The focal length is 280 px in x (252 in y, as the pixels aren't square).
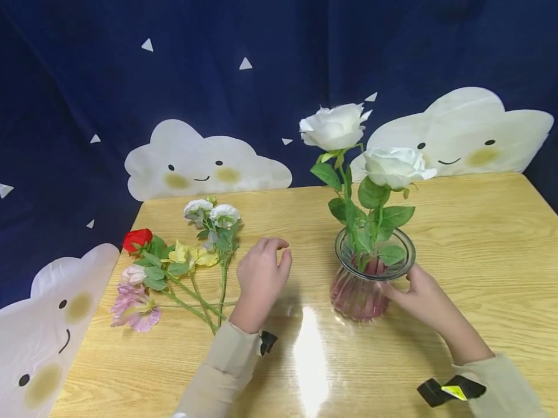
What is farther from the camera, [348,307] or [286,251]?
[348,307]

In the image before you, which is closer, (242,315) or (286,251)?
(242,315)

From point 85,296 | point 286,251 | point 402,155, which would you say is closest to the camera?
point 402,155

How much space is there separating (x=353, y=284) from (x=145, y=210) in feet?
2.009

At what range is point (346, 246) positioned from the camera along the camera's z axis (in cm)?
41.1

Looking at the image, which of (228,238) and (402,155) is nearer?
(402,155)

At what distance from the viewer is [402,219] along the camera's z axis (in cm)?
37.4

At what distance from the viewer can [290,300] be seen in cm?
55.9

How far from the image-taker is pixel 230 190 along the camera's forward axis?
2.537 ft

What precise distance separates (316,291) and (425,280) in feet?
0.783

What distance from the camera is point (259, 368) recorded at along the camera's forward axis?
49.4 centimetres

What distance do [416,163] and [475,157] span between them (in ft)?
1.488

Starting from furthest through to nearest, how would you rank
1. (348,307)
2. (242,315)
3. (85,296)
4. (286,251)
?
(85,296) > (348,307) > (286,251) > (242,315)

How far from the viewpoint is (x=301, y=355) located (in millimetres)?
501

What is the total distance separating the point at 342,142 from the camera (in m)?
0.316

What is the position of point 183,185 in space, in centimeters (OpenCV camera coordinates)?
(-26.4, -7.3, 75.4)

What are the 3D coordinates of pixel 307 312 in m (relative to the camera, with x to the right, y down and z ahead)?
(0.055, 0.224, 0.544)

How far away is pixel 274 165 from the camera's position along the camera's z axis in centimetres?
69.3

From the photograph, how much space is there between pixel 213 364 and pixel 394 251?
288 mm

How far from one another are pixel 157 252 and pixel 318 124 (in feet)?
1.777

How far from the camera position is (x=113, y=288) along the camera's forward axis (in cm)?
62.9

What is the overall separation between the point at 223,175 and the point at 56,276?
1.402 feet

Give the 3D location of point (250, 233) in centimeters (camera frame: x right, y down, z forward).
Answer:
(-7.1, 6.7, 67.8)
